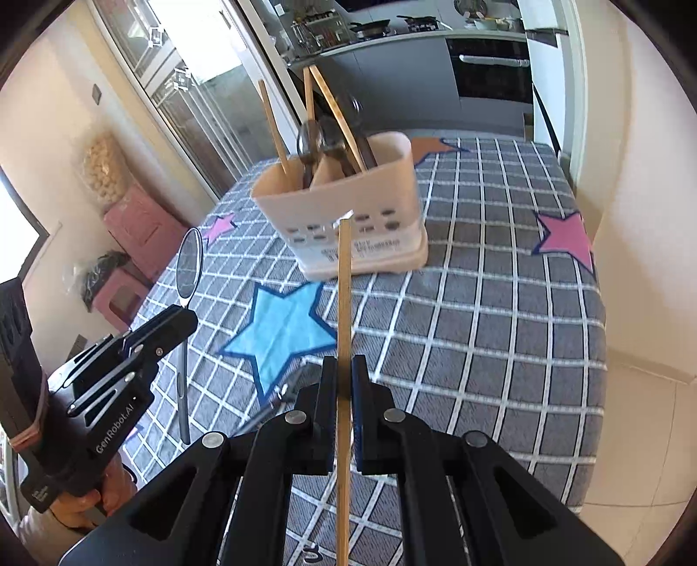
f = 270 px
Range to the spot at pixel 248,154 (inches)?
31.7
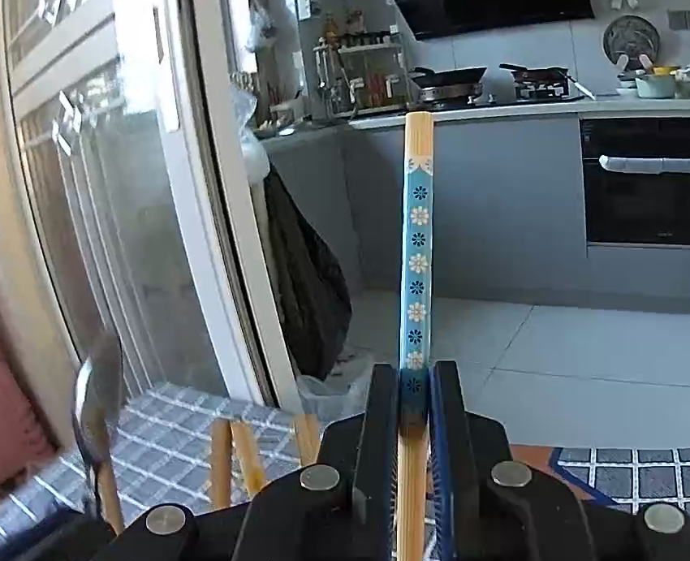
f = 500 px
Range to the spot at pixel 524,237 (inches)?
71.0
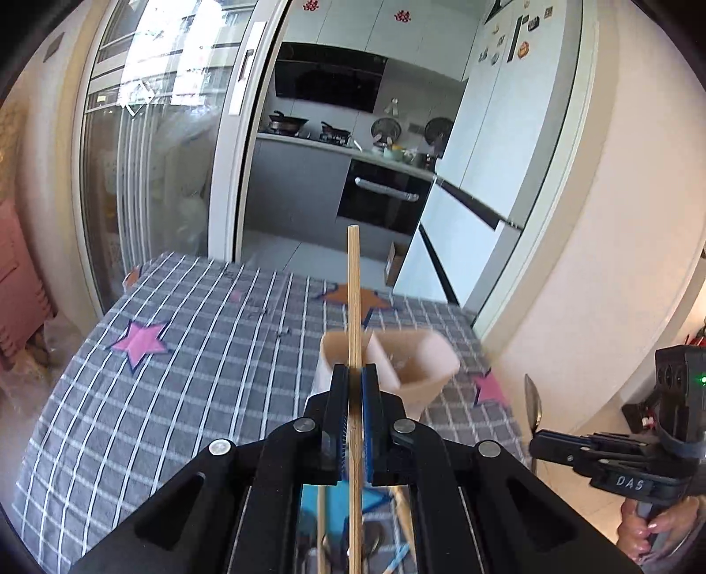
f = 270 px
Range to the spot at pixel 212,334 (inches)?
15.7
